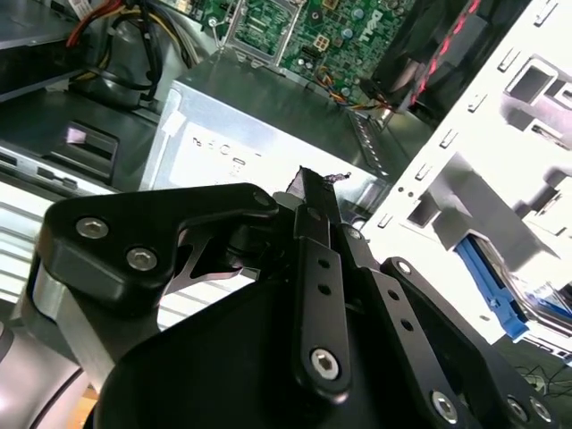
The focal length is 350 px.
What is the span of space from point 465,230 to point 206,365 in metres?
0.373

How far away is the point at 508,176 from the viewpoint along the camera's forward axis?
1.237 feet

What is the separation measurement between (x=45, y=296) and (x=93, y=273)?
0.72 inches

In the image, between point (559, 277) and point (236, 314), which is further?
point (559, 277)

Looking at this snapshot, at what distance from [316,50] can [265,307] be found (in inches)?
11.03

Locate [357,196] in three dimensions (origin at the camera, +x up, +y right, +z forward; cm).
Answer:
(1.0, 4.6, 22.4)

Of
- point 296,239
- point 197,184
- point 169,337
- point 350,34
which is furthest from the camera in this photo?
point 350,34

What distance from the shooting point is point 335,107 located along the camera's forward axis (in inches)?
12.80

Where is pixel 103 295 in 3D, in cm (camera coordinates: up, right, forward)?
(-1.6, -3.6, 6.9)

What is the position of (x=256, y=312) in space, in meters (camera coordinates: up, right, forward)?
(-0.022, -0.006, 0.078)

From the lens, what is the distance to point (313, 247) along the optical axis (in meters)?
0.098

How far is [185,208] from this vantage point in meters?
0.094

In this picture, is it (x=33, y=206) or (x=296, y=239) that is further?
(x=33, y=206)

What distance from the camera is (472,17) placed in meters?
0.166

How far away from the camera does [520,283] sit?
0.327 metres

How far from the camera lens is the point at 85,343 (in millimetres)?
69

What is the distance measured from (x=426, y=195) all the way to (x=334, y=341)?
0.346m

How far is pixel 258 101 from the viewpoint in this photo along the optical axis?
230mm

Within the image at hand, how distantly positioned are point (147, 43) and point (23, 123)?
12.1 cm

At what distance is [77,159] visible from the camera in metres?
0.218

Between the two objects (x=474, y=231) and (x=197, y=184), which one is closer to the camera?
(x=197, y=184)

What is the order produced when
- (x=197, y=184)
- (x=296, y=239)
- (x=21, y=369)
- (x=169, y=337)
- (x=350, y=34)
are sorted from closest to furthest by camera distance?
(x=169, y=337)
(x=296, y=239)
(x=197, y=184)
(x=350, y=34)
(x=21, y=369)

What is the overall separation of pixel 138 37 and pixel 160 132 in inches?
6.50
